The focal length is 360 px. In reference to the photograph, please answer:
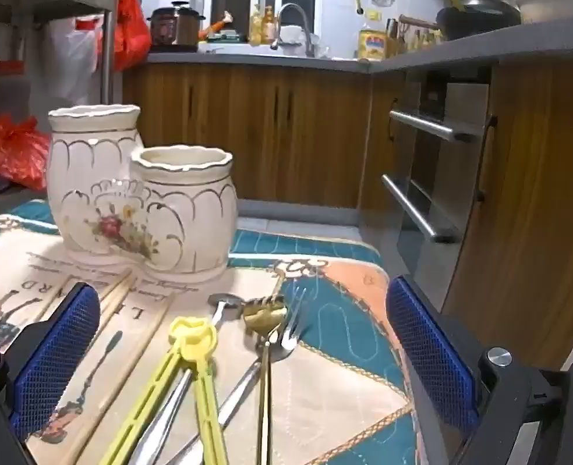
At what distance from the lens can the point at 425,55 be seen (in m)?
0.76

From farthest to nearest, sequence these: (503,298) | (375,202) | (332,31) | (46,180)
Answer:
(332,31), (375,202), (503,298), (46,180)

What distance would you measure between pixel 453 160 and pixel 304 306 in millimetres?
576

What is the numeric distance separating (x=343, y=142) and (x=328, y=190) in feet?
0.79

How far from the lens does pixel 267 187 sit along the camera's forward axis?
1.70 metres

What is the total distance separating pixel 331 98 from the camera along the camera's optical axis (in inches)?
60.13

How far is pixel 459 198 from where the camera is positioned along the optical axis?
0.66 m

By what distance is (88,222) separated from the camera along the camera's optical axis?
0.26 meters

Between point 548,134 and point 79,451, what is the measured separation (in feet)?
1.80

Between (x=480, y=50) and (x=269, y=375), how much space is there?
59.3 cm

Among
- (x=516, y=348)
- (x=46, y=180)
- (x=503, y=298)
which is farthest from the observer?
(x=503, y=298)

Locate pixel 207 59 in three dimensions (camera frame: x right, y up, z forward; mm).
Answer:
(-350, 780, 1455)

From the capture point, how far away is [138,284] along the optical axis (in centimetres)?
26.7

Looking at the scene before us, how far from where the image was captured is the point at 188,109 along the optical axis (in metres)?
1.56

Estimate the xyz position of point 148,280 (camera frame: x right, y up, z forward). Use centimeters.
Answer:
(-11.0, -4.1, 27.4)

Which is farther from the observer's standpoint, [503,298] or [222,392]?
[503,298]

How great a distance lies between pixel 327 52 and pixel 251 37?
47.7 centimetres

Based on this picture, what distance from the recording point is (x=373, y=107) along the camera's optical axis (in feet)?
4.87

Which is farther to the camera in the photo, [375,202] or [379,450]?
[375,202]

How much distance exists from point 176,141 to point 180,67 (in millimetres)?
360

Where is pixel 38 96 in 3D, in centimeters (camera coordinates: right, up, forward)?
(-81.6, 42.9, 91.5)

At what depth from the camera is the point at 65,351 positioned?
7.9 cm
